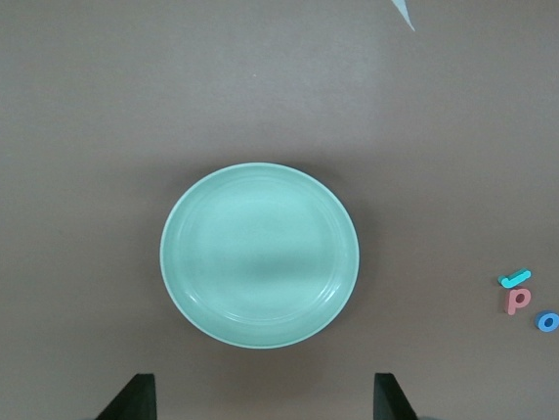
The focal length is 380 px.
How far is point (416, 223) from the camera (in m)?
0.40
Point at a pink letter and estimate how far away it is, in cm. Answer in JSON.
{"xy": [517, 299], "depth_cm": 42.7}
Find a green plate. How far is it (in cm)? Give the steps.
Position in the image: (259, 244)
Edge pixels: (160, 255), (358, 255)
Size in pixels = 358 - 160 = 198 px
True size: about 19.6 cm
Depth = focal length * true size / size in pixels = 380 * 19.6 / 198 = 37.6 cm
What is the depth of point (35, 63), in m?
0.34
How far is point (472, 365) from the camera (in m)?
0.45
